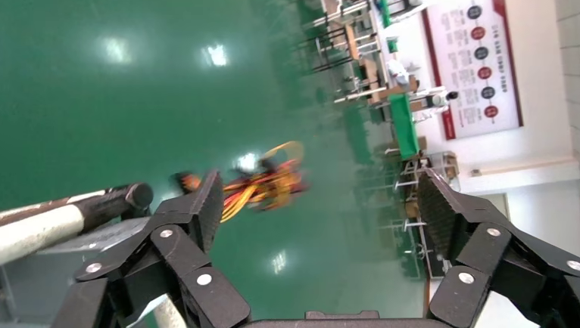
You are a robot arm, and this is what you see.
- What is the direct line distance between pixel 240,134 and pixel 507,44? Give it in cm. Reply in plain English.
- In the real scene, pixel 240,134 and pixel 507,44 are separated by 519 cm, point to point.
- Which is farther away in this picture, pixel 507,44 or pixel 357,24? Reply in plain English.
- In this photo, of pixel 507,44 and pixel 357,24, the more distant one is pixel 507,44.
- what's the real distance pixel 357,24 to pixel 354,74
Give it in cm. Reply in plain English.
- The vector from pixel 357,24 to pixel 354,74 has a length of 76 cm.
- Check which of pixel 328,41 and pixel 354,74 is farther from the camera. Reply in plain English.
- Out of pixel 328,41 and pixel 354,74, the one further from the camera is pixel 354,74.
- Between pixel 572,87 and pixel 240,134, what's closest to the camera? Reply in plain English.
- Of pixel 572,87 and pixel 240,134, the lower depth value goes to pixel 240,134.
